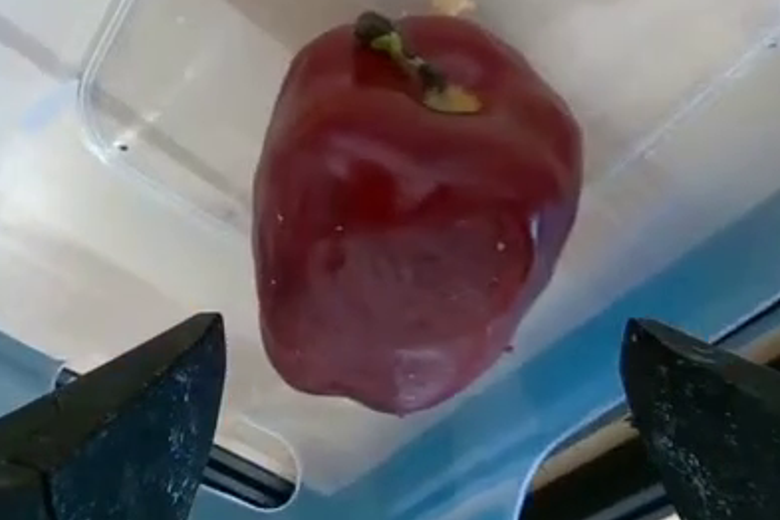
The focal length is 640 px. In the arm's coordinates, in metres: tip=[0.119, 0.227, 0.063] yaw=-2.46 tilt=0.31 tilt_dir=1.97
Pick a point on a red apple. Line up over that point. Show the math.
Red apple: pixel (417, 211)
Spot straight below the gripper: (431, 310)
Error right in the picture: about -0.004 m
Error up in the picture: about 0.020 m
Picture right, in the arm's axes = (cos(yaw), sin(yaw)) = (cos(-2.46), sin(-2.46)) = (-0.777, -0.630)
Picture up, in the arm's axes = (-sin(yaw), cos(yaw)) = (0.630, -0.777)
Move = error right * picture right + error up * picture up = -0.004 * (-0.777, -0.630) + 0.020 * (0.630, -0.777) = (0.016, -0.013) m
Target = tip + move = (0.119, 0.227) + (0.016, -0.013) = (0.135, 0.214) m
Length of the move = sqrt(0.016^2 + (-0.013)^2) = 0.021 m
Lined up to begin with (within 0.02 m)? 0.021 >= 0.02, so no
